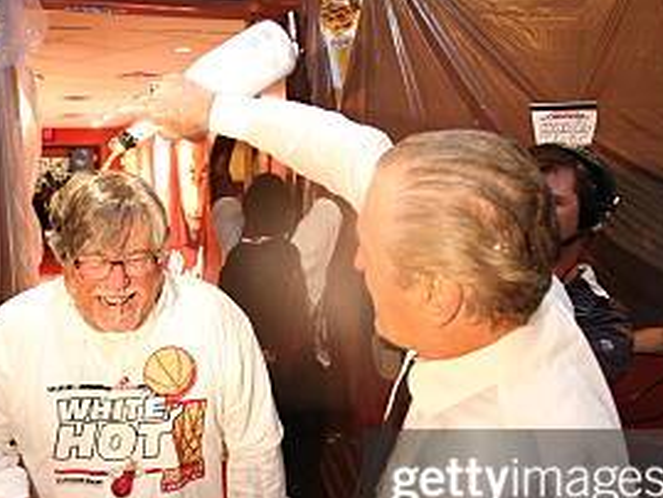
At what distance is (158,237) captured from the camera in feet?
5.27

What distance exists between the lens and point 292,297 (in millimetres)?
3372

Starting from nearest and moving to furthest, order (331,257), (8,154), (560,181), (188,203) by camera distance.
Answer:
(560,181) → (8,154) → (331,257) → (188,203)

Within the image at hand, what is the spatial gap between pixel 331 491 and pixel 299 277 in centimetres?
111

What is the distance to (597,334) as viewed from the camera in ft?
7.21

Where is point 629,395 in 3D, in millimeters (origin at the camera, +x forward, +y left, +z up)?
(4649, -1744, -892)

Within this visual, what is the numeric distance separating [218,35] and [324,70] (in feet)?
9.76

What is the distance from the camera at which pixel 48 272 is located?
8.96 m

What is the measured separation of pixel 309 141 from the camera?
1672 millimetres

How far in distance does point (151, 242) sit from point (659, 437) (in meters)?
3.55

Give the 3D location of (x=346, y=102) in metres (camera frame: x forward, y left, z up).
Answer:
(3.46, -0.05, 0.64)

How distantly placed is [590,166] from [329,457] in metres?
2.06

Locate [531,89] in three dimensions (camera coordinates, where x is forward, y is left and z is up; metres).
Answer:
(3.90, -0.94, 0.75)

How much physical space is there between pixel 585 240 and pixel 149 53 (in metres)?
5.40

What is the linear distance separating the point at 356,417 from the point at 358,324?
47 cm

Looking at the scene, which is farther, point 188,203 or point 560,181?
point 188,203

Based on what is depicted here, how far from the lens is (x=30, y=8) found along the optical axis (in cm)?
305

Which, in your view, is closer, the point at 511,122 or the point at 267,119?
the point at 267,119

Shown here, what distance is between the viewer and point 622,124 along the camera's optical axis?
4168 millimetres

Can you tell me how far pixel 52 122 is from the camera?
12688 mm

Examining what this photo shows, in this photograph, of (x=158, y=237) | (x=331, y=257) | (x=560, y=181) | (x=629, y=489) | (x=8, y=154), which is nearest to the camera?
(x=629, y=489)

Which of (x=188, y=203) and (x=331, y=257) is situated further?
(x=188, y=203)

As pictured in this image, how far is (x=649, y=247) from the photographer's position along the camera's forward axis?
4.23m
